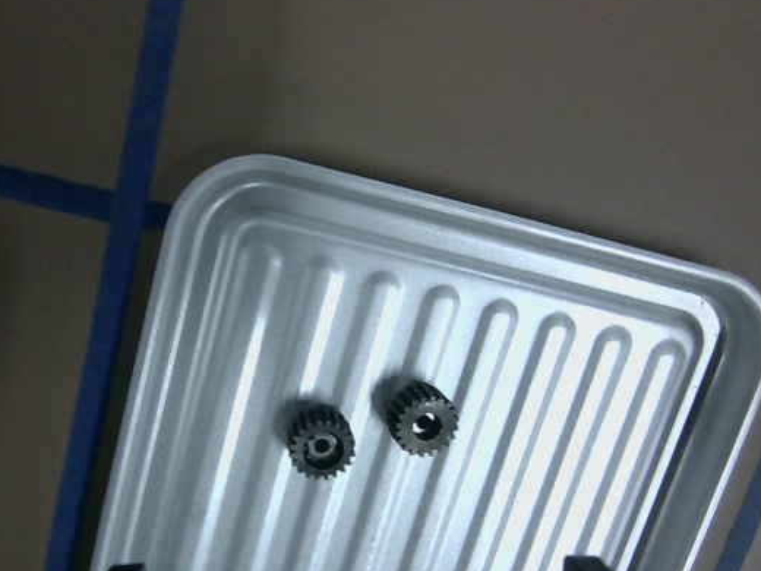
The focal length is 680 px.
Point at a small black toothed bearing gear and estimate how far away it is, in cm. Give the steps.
Location: (422, 418)
Endpoints: (395, 393), (447, 445)
Size in pixels = sqrt((447 - 395)**2 + (445 - 393)**2) = 74 px
True size ~ 2.4 cm
Distance = focal length * true size / size in pixels = 680 * 2.4 / 74 = 22.1 cm
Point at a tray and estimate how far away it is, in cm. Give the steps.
Location: (600, 365)
Endpoints: (128, 398), (707, 532)
Size in pixels = sqrt((707 - 128)**2 + (532 - 398)**2) = 594 px
True size ~ 20.9 cm
Distance = focal length * true size / size in pixels = 680 * 20.9 / 594 = 23.9 cm
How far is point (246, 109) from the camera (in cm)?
21.1
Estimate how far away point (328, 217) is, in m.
0.219
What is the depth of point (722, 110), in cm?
22.0
